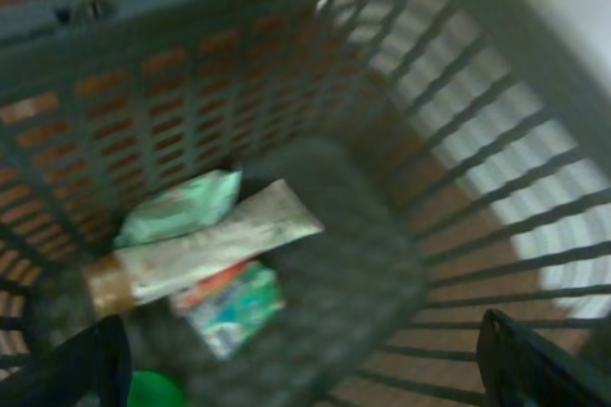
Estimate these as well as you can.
In this picture, the matt plastic basket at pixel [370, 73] is left of the gripper or right? Tell me briefly.
The answer is right.
left or right of the jaws: the green packet at pixel [193, 206]
Tell me briefly.
I'm going with left.
how far ahead along the gripper direction is the matt plastic basket
Tell me briefly.
Still 0.329 m.
Report the distance the green packet at pixel [193, 206] lies ahead of the fingertips along the gripper's heading. Tell me briefly.
0.250 m ahead.
